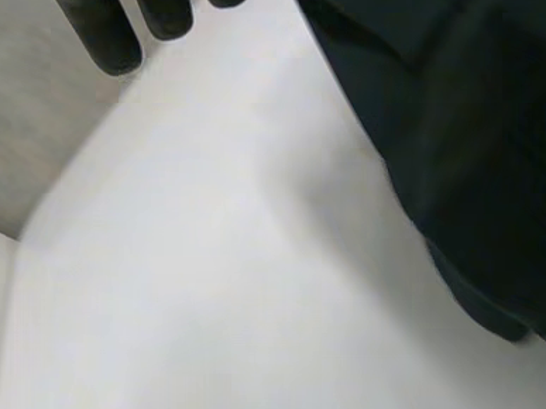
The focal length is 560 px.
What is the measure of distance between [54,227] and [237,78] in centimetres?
27.0

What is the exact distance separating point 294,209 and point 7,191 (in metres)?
0.490

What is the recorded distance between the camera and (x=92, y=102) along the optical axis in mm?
618

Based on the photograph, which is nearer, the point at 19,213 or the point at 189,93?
the point at 189,93

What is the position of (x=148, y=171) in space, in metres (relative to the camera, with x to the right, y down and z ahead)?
(-0.092, -0.026, 0.426)

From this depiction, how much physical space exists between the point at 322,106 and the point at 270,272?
9.1 centimetres

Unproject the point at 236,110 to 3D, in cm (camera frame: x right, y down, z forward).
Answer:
(-2.3, -6.1, 36.0)

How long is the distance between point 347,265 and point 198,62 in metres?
0.313

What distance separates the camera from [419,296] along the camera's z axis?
177 millimetres

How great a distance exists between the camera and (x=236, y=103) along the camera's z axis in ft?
1.198

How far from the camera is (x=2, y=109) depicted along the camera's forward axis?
0.596 meters

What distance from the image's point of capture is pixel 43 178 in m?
0.643

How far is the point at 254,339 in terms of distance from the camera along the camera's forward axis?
0.762 feet

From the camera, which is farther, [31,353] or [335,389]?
[31,353]

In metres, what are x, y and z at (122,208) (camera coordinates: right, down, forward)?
(-0.113, 0.002, 0.431)

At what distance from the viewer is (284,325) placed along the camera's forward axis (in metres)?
0.222

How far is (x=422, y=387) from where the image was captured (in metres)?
0.161

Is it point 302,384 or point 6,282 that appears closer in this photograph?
point 302,384

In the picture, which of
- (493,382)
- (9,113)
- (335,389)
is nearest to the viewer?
(493,382)

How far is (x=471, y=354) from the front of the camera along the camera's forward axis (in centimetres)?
15.4

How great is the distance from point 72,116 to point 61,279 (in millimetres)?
229

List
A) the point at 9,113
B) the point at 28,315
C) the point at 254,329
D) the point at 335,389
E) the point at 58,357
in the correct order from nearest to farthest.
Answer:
the point at 335,389 < the point at 254,329 < the point at 58,357 < the point at 28,315 < the point at 9,113

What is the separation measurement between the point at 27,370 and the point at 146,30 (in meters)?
0.354
